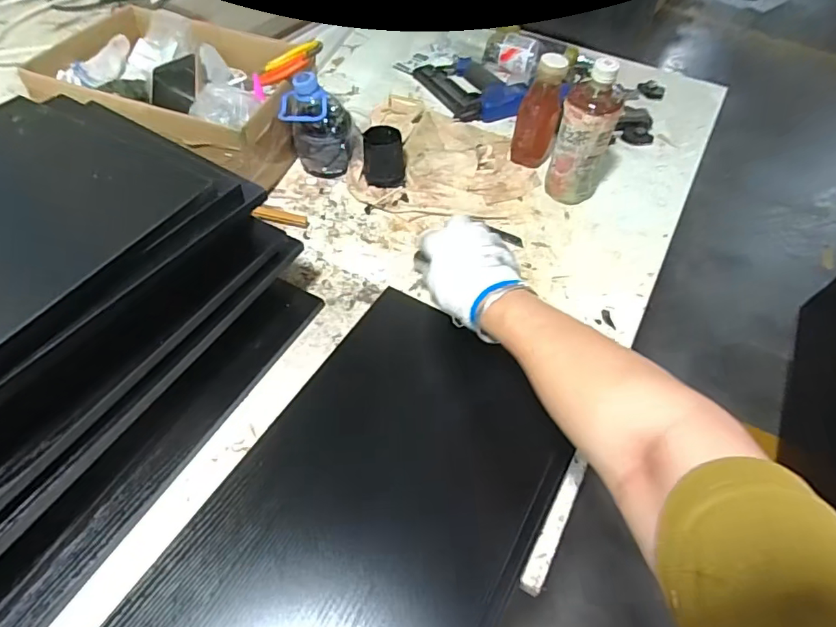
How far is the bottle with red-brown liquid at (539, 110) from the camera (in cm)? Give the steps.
Edge pixels: (554, 52), (525, 167)
True size: about 17.6 cm
Size in the image = sqrt((554 - 525)^2 + (167 - 52)^2) = 119 px
Focal length: about 510 px
Distance = focal length * true size / size in the image = 510 * 17.6 / 119 = 75.4 cm
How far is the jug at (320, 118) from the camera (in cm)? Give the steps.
Edge pixels: (295, 74), (344, 173)
True size: about 15.9 cm
Size in the image = sqrt((344 - 295)^2 + (173 - 74)^2) = 110 px
Distance = focal length * true size / size in the image = 510 * 15.9 / 110 = 73.7 cm
